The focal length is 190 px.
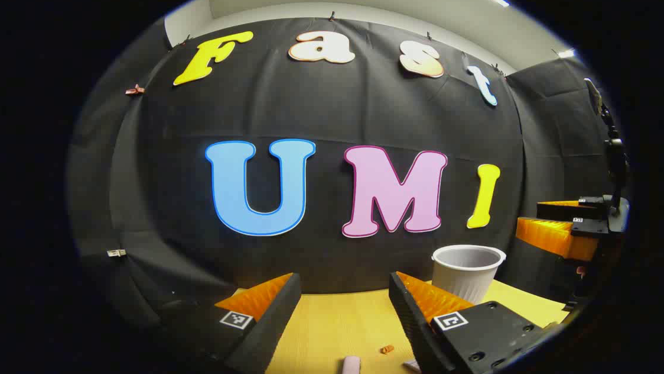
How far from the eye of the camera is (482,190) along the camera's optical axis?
0.581 meters

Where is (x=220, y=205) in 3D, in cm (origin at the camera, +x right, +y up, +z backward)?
(-34.2, -6.0, -50.6)

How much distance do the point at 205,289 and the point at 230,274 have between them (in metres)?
0.177

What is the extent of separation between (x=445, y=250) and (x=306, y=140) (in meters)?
0.601

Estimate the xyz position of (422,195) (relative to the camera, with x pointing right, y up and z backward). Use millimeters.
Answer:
(295, -31, -565)

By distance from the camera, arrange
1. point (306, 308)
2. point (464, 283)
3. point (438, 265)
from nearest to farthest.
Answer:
point (464, 283) < point (438, 265) < point (306, 308)

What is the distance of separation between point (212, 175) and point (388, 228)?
584 mm

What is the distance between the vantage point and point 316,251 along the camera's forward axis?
0.569m

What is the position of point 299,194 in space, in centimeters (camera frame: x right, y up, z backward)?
(-9.4, -2.5, -53.2)

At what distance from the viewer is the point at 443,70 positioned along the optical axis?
55.9 centimetres

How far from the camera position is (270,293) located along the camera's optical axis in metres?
0.111

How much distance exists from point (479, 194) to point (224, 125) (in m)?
0.952

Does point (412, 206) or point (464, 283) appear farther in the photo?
point (412, 206)

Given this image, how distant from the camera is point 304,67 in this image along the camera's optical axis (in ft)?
1.682

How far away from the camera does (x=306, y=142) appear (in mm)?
522

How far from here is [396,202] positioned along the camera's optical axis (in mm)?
564

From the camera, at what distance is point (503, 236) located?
61.7 cm

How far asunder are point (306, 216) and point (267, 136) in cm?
29.3

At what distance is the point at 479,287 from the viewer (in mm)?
307

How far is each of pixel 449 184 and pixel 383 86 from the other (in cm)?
44.5

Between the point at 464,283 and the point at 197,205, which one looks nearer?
the point at 464,283

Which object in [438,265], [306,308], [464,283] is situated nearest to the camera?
[464,283]
